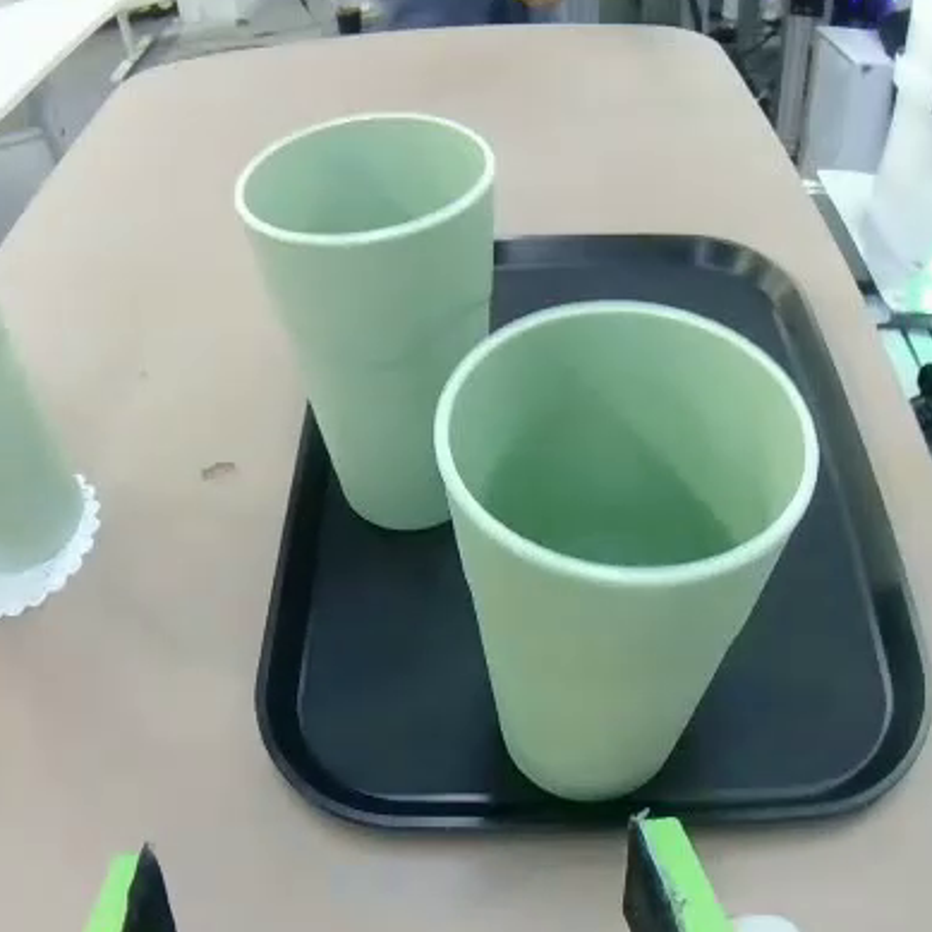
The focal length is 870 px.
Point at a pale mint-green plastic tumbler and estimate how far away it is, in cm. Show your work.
Location: (367, 209)
Endpoints: (283, 322), (487, 322)
Size in the image = 487 − 283 = 204 px
Physical size ≈ 7.0 cm
Depth = focal length × physical size / size in the image = 870 × 7.0 / 204 = 29.9 cm
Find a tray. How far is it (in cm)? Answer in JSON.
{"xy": [377, 724], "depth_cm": 32.7}
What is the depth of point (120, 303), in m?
0.512
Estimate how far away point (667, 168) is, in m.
0.535
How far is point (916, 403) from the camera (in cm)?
54.1
